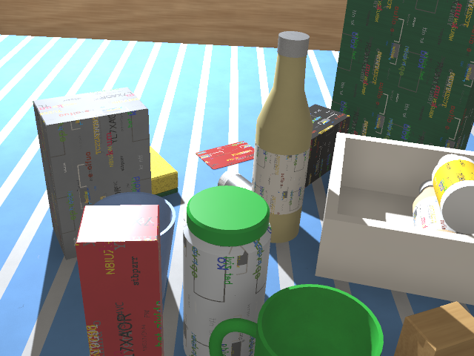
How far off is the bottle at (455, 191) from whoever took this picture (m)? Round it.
The depth is 0.52 m.
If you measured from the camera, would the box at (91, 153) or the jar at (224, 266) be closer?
The jar is nearer the lens.
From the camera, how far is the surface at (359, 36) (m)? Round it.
It's 0.73 m away.
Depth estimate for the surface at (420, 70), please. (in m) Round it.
0.69 m.
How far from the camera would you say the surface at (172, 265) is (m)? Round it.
The surface at (172, 265) sits about 0.57 m away.
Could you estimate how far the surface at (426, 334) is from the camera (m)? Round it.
The camera is 0.43 m from the surface at (426, 334).
